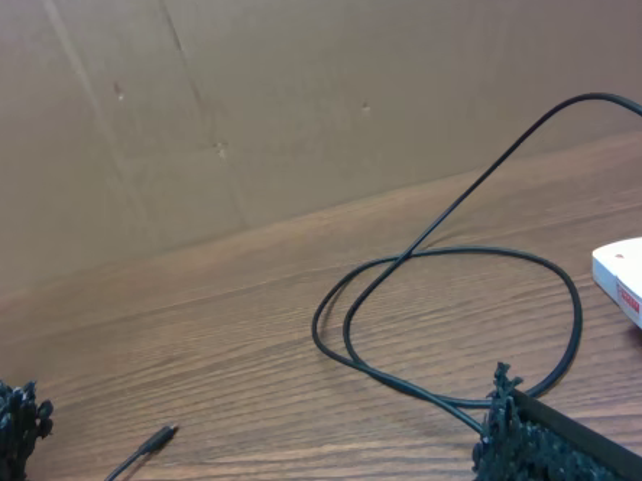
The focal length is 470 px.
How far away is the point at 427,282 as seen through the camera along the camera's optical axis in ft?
1.424

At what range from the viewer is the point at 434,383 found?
33.0cm

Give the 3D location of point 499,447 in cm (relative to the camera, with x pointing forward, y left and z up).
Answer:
(9.5, -3.4, -4.0)

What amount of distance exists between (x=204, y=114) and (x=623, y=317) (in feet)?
1.562

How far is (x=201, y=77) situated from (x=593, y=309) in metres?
0.469

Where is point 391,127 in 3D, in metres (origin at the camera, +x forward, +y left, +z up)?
(0.588, -0.084, 0.138)

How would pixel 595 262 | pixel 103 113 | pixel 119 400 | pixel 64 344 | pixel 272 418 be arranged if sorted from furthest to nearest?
pixel 103 113 → pixel 64 344 → pixel 119 400 → pixel 595 262 → pixel 272 418

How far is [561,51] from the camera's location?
54.9 centimetres

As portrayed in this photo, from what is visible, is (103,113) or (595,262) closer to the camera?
(595,262)

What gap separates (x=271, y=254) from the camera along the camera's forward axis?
0.564m

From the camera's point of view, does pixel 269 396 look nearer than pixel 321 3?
Yes

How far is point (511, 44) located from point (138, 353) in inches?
20.58

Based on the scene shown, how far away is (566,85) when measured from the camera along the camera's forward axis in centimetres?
56.6

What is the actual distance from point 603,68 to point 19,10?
0.686 m

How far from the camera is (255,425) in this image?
33.6cm

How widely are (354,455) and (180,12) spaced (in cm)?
50.2

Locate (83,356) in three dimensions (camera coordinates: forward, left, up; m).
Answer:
(0.477, 0.256, -0.125)

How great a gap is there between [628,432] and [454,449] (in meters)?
0.088

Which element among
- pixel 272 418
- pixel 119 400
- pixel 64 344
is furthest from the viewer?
pixel 64 344

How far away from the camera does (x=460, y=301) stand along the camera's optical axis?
0.398 metres

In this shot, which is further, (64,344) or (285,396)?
(64,344)

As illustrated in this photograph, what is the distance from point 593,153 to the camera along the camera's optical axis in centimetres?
55.9

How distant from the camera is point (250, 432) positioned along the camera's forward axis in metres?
0.332
